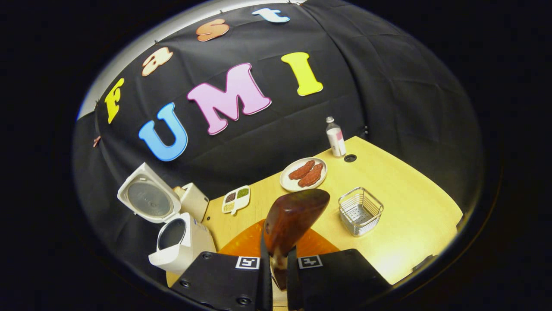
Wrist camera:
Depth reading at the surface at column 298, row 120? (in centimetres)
Roughly 72.3 cm.
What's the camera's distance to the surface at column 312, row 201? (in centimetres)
Roughly 7.0 cm.
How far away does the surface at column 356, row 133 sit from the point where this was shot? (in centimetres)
Roughly 84.8 cm.
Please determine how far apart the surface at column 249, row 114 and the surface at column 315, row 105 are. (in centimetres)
Roughly 37.7 cm.
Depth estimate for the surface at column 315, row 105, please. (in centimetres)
Roughly 71.0 cm.
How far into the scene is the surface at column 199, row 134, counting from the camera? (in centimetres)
Roughly 62.5 cm.
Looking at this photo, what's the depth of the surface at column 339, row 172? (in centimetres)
Roughly 50.3 cm.
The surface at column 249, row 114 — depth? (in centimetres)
Roughly 65.3 cm.
